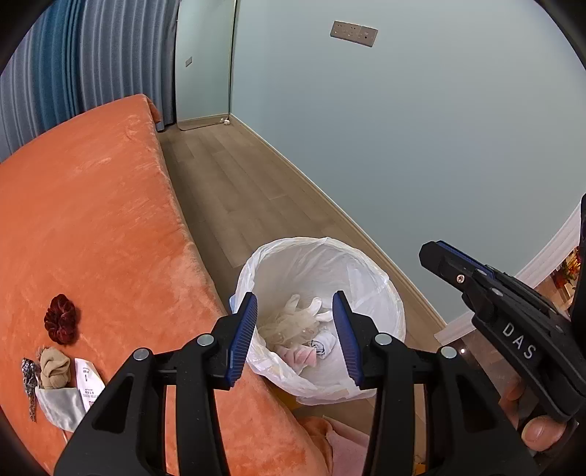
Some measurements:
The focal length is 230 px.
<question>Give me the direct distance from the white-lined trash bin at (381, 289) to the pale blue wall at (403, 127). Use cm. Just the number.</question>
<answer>67.9</answer>
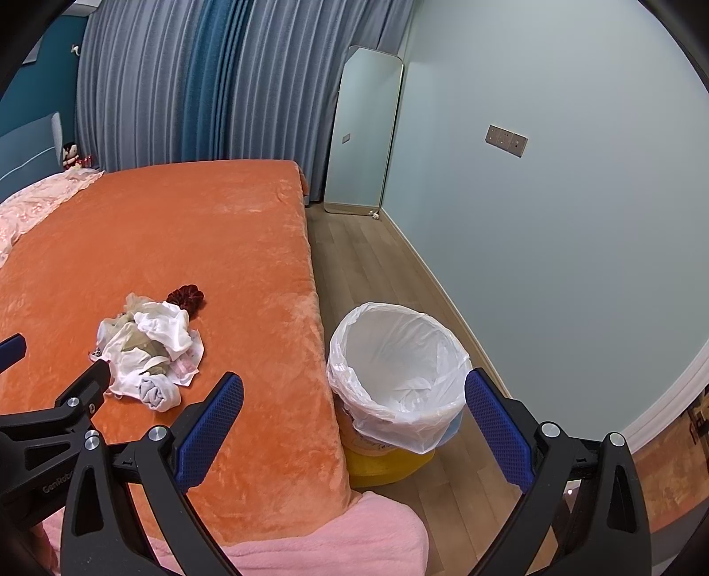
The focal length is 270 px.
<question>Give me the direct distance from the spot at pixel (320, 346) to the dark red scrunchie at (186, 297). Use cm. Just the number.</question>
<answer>28.2</answer>
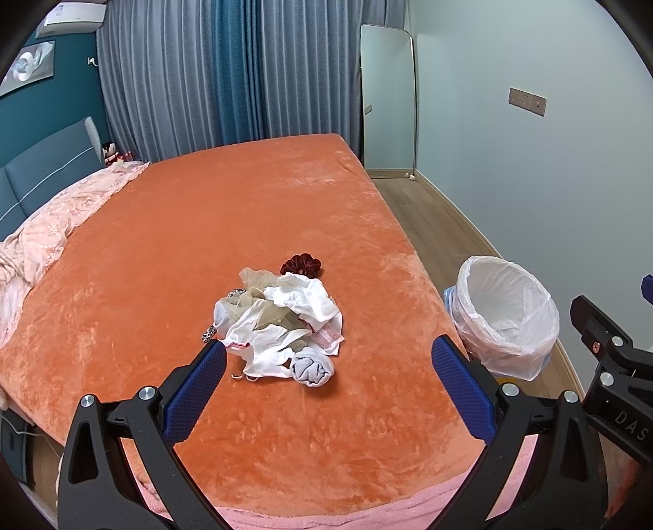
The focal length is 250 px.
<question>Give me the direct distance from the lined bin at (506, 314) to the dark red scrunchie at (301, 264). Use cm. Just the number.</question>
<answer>52.3</answer>
